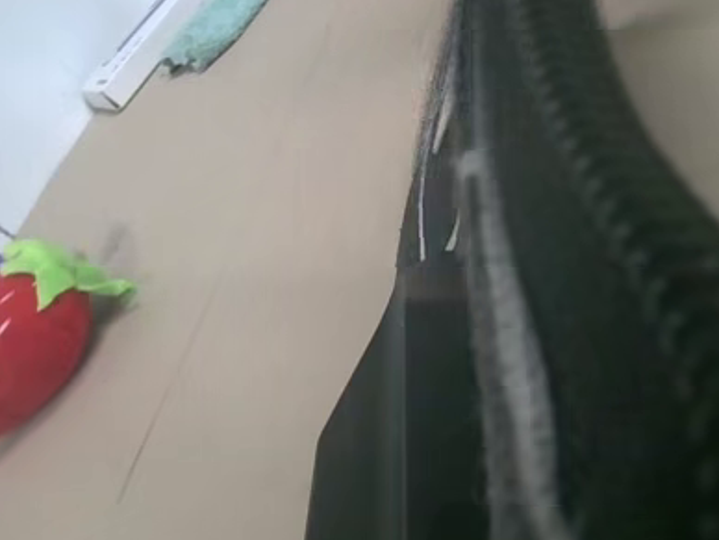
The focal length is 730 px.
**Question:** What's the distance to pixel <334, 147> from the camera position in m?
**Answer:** Approx. 0.309 m

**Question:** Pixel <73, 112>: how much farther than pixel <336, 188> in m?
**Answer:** Approx. 0.419 m

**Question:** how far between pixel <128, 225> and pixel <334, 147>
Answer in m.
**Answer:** Approx. 0.186 m

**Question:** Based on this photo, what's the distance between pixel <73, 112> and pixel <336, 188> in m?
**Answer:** Approx. 0.509 m

